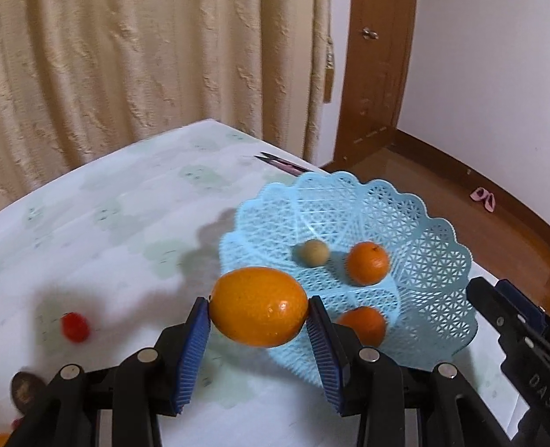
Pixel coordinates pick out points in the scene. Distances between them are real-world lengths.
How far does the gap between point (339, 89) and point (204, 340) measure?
4.756ft

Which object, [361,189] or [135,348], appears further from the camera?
[361,189]

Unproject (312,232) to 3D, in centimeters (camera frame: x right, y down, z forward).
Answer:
(3.7, 0.9, 27.0)

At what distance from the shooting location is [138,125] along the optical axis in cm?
54.9

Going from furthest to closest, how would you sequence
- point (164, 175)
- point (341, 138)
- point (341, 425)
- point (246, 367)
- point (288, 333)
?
point (341, 138), point (164, 175), point (246, 367), point (341, 425), point (288, 333)

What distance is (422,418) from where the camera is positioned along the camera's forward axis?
2.16 inches

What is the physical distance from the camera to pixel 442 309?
189mm

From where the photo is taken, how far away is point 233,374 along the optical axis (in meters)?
0.17

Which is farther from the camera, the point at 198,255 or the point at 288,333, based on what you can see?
the point at 198,255

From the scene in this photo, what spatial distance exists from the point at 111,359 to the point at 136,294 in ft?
0.22

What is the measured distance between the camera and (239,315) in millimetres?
102

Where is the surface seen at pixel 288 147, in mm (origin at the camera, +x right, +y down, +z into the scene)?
(51, -278, 960)

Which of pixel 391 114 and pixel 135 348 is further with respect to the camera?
pixel 391 114

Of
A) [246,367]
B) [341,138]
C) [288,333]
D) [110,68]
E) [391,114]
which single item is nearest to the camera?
[288,333]

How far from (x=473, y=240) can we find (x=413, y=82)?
1.34 m

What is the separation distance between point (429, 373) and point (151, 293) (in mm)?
223

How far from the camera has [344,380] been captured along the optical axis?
0.07 m

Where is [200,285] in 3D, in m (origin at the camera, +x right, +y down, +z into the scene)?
(-0.066, 0.055, 0.231)

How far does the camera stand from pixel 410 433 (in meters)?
0.14

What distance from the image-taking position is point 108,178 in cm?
35.4

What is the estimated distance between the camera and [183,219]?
29.5 cm

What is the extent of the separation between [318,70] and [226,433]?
0.98 m

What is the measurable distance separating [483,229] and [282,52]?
174.0 cm
